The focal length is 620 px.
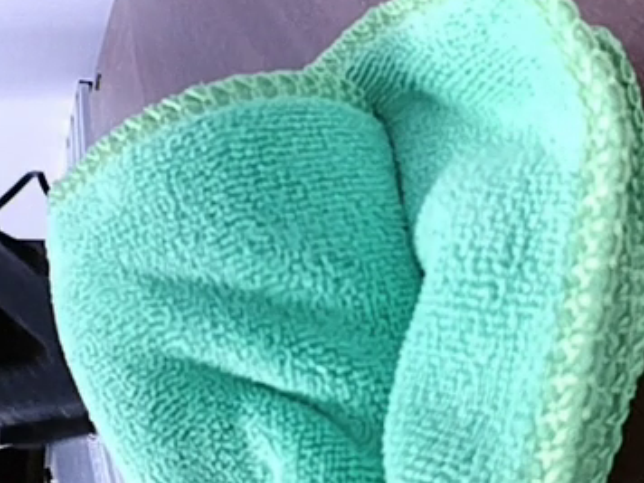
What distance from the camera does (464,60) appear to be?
87 millimetres

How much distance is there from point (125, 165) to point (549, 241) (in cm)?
6.2

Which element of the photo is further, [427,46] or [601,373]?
[427,46]

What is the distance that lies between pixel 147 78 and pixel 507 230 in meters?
0.305

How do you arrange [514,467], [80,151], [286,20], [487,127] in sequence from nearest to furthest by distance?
[514,467] < [487,127] < [286,20] < [80,151]

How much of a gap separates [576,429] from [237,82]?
6.9cm

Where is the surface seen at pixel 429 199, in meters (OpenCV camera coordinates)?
(0.016, -0.006, 0.088)

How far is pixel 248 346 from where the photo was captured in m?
0.087

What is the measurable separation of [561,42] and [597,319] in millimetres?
36

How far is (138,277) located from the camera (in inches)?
3.62

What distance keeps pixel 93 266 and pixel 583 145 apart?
0.074m

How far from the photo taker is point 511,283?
0.229ft

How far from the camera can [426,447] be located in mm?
71

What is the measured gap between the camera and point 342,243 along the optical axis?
91mm

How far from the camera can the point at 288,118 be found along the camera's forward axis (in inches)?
3.65

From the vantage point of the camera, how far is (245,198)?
90 mm

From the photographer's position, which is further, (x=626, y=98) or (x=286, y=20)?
(x=286, y=20)

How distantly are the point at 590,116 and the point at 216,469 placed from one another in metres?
0.072

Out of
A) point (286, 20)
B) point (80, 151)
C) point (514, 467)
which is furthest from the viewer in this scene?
point (80, 151)

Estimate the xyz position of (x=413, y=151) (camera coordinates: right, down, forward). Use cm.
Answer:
(1.4, -1.4, 9.6)

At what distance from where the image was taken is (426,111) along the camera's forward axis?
94 millimetres

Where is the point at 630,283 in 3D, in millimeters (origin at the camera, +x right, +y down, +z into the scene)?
(38, 5, 69)
